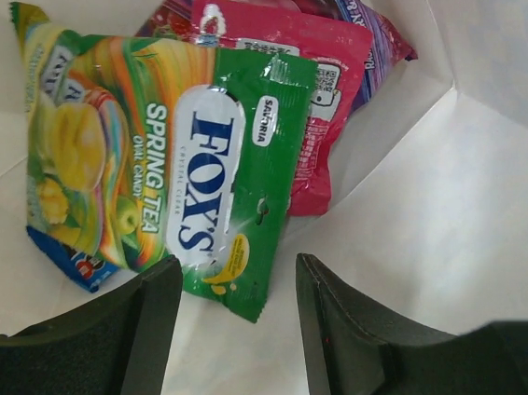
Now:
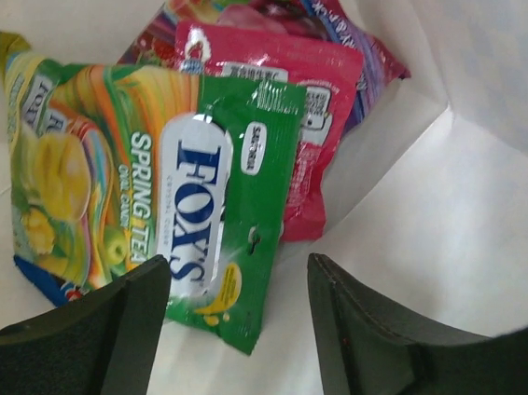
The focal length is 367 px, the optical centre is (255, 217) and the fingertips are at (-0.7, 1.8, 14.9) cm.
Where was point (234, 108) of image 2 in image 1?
[248, 81]
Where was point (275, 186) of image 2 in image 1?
[284, 159]
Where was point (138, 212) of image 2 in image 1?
[151, 182]
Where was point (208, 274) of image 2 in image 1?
[217, 244]
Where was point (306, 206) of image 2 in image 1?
[313, 180]
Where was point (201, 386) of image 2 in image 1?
[208, 349]
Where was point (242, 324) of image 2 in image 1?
[248, 293]
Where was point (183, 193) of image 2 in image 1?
[196, 163]
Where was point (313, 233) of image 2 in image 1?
[319, 208]
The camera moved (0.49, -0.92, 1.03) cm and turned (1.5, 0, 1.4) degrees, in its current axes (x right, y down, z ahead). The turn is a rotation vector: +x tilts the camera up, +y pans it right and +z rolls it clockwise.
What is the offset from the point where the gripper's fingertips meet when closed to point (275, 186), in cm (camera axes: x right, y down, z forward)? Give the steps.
In image 1: (284, 159)
Lens distortion: small
Corrected for the turn = (284, 159) rotated by (-1.5, 0, -1.4) degrees = (283, 168)
Parallax in y = 168 - 186 = -18 px
Pixels from centre = 168 - 217 = -49 px
Depth = (focal length * move down - pixels from centre * move ahead) / parallax = (367 * (-0.92) - (-49) * 1.03) / (-18) = (-337.64 - (-50.47)) / (-18) = -287.17 / (-18) = 16.0 cm
Right of the camera = (x - centre x) * depth / focal length = (275 - 255) * 16.0 / 367 = 0.9 cm
Down from the camera = (y - centre y) * depth / focal length = (186 - 217) * 16.0 / 367 = -1.4 cm
From the fingertips = (right, down, depth) - fingertips = (0.9, -1.4, 16.0) - (-0.7, 1.8, 14.9) = (1.6, -3.2, 1.1) cm
Would the fingertips close on that exact spot? no
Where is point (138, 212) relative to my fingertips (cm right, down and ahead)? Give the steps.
In image 1: (151, 182)
Lens distortion: small
Corrected for the turn = (151, 182) rotated by (-1.5, 0, -1.4) degrees = (151, 194)
Parallax in y = 194 - 212 = -18 px
Pixels from centre = 194 - 217 = -23 px
Depth = (focal length * move down - pixels from centre * move ahead) / parallax = (367 * (-0.92) - (-23) * 1.03) / (-18) = (-337.64 - (-23.69)) / (-18) = -313.95 / (-18) = 17.4 cm
Right of the camera = (x - centre x) * depth / focal length = (138 - 255) * 17.4 / 367 = -5.5 cm
Down from the camera = (y - centre y) * depth / focal length = (212 - 217) * 17.4 / 367 = -0.2 cm
From the fingertips = (right, down, depth) - fingertips = (-5.5, -0.2, 17.4) - (-0.7, 1.8, 14.9) = (-4.8, -2.0, 2.5) cm
Would the fingertips close on that exact spot? no
